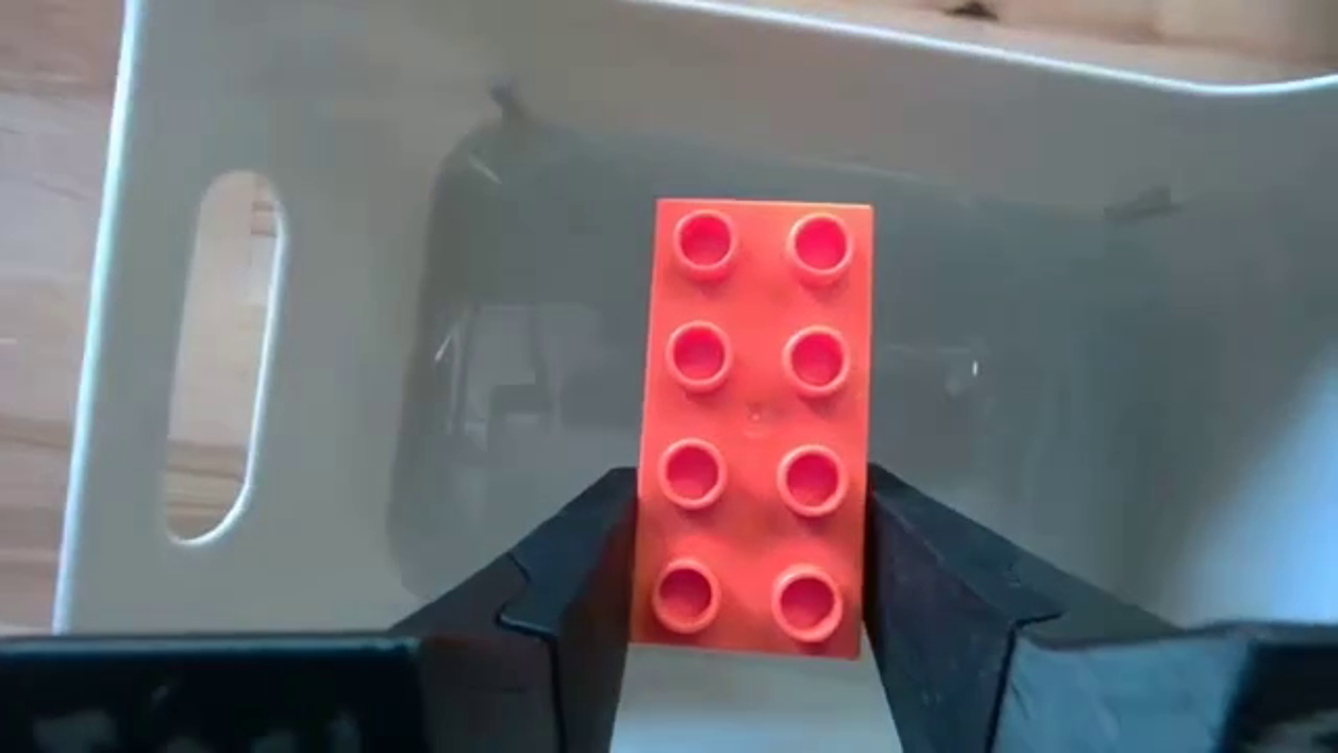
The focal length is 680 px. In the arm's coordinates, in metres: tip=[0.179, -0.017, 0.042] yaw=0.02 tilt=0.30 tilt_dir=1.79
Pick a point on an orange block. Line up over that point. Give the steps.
Orange block: at (755, 429)
Spot straight below the gripper: (747, 494)
Error right in the image ≈ 0.001 m
Error up in the image ≈ 0.013 m
Image right, in the arm's axes = (cos(yaw), sin(yaw)) = (cos(0.02), sin(0.02)) = (1.000, 0.020)
Image up, in the arm's axes = (-sin(yaw), cos(yaw)) = (-0.020, 1.000)
Move = error right × image right + error up × image up = 0.001 × (1.000, 0.020) + 0.013 × (-0.020, 1.000) = (0.001, 0.013) m
New position = tip + move = (0.179, -0.017) + (0.001, 0.013) = (0.180, -0.004) m
Distance to move = √(0.001² + 0.013²) = 0.013 m
Lined up before moving (within 0.02 m)? 0.013 < 0.02, so yes
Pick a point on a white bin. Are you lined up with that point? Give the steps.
White bin: at (471, 132)
Spot straight below the gripper: (747, 494)
Error right in the image ≈ -0.064 m
Error up in the image ≈ 0.073 m
Image right, in the arm's axes = (cos(yaw), sin(yaw)) = (cos(0.02), sin(0.02)) = (1.000, 0.020)
Image up, in the arm's axes = (-sin(yaw), cos(yaw)) = (-0.020, 1.000)
Move = error right × image right + error up × image up = -0.064 × (1.000, 0.020) + 0.073 × (-0.020, 1.000) = (-0.065, 0.072) m
New position = tip + move = (0.179, -0.017) + (-0.065, 0.072) = (0.114, 0.055) m
Distance to move = √((-0.065)² + 0.072²) = 0.097 m
Lined up (within 0.02 m)? 0.097 ≥ 0.02, so no
